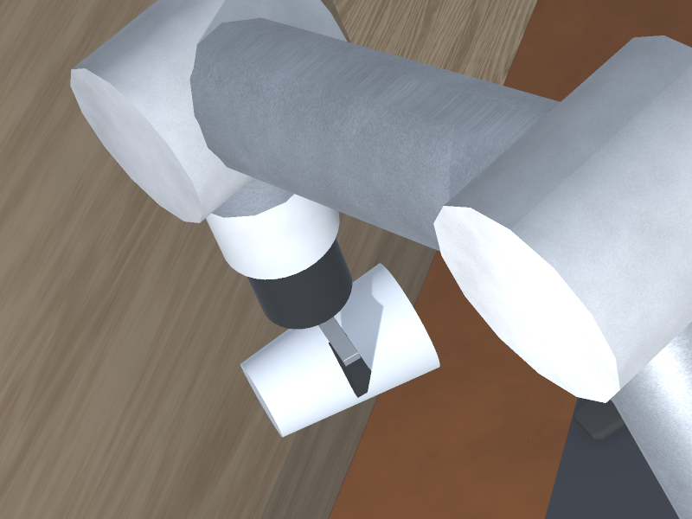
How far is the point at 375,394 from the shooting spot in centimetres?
144.6

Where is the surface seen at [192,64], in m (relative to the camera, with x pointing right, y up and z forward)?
(-0.082, 0.104, 1.194)

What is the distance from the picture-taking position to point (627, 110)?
0.935m

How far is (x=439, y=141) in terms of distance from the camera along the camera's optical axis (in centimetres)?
101.5

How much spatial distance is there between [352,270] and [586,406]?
621mm

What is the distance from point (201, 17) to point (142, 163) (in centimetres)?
9.4

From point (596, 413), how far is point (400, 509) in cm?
15.3

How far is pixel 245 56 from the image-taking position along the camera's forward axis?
3.811 ft

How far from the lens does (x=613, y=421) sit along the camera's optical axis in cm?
155.1

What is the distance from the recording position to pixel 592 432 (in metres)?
1.551

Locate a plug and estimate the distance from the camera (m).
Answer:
[599, 419], 1.557 m

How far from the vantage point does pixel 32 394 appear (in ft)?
5.544

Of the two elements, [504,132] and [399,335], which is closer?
[504,132]

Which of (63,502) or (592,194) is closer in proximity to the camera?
(592,194)

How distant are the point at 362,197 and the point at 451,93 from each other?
0.073 metres

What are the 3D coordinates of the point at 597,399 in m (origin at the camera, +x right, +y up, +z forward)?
(0.108, -0.060, 0.963)

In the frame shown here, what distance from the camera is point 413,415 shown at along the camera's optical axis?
5.349 ft

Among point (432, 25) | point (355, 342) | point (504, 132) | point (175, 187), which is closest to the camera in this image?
point (504, 132)
